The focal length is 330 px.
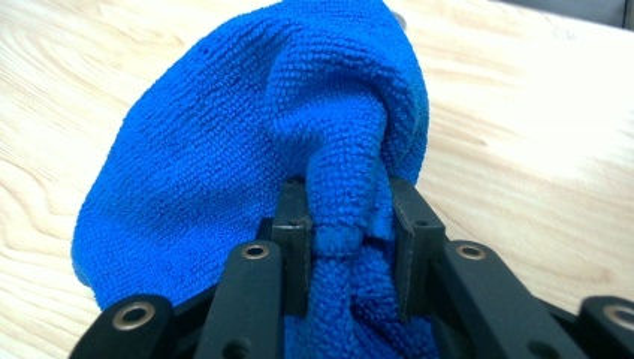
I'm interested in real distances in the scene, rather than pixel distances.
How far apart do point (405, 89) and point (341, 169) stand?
0.029 metres

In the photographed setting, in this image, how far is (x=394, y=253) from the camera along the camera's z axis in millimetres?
84

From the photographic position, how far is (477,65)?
0.835 ft

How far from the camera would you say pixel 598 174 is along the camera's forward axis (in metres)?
0.198

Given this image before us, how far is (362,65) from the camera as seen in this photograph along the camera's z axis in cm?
8.7

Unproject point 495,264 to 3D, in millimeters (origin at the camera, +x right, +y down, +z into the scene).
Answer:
(36, 17, 65)

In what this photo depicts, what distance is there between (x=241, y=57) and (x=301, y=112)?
24 mm

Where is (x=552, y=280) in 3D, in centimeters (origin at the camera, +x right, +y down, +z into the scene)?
(12.0, 5.1, 16.4)

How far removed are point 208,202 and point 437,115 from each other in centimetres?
17.4

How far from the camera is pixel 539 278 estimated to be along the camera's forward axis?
0.538 feet

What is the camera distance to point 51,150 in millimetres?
212

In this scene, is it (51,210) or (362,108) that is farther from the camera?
(51,210)

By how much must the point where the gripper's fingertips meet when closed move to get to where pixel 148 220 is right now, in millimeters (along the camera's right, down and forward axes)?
(-67, 8, 0)

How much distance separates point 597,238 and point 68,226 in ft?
0.961

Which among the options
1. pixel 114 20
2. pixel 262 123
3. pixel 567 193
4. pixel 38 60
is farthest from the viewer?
pixel 114 20

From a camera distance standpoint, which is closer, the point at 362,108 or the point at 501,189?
the point at 362,108

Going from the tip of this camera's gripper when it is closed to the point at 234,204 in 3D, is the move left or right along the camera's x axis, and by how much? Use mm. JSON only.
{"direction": "left", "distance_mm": 38}

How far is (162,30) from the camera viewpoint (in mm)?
284

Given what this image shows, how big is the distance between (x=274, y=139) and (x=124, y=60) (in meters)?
0.234

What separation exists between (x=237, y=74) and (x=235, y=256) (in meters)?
0.055

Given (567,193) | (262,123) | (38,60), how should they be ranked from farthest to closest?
1. (38,60)
2. (567,193)
3. (262,123)

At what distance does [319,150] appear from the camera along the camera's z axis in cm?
9.0

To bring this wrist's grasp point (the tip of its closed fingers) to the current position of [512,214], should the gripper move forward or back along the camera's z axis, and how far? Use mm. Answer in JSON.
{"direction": "forward", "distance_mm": 71}

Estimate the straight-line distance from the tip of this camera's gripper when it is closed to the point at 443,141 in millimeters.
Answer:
129

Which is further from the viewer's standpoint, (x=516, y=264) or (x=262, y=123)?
(x=516, y=264)

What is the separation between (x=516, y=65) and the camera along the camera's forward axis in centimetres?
25.5

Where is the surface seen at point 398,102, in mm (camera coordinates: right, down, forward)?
(23, -22, 91)
